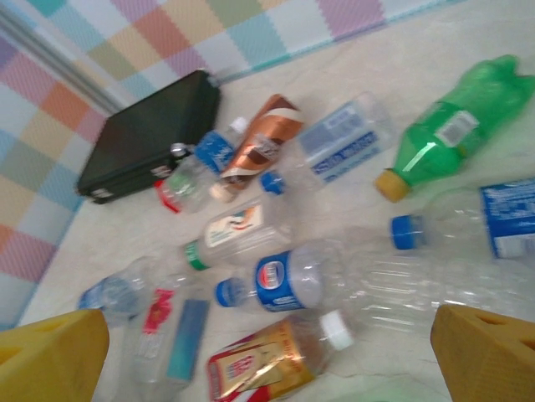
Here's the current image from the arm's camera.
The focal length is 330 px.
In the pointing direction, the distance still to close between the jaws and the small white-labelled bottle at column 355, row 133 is 27.2 cm.
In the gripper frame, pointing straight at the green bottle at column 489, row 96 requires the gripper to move up.
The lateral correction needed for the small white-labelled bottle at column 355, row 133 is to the right.
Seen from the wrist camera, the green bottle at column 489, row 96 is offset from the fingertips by 19.2 cm right.
